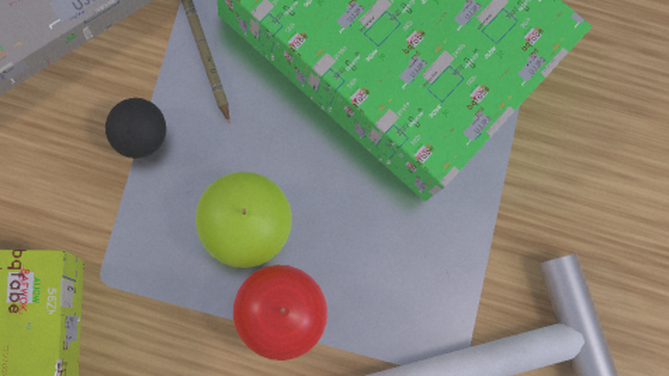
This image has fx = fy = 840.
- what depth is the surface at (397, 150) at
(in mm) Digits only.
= 572
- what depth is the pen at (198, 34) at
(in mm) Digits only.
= 613
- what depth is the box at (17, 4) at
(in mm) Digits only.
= 573
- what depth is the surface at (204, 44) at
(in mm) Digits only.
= 613
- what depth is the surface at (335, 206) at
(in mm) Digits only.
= 610
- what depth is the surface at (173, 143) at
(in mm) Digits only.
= 605
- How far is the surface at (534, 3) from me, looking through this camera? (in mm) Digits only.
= 591
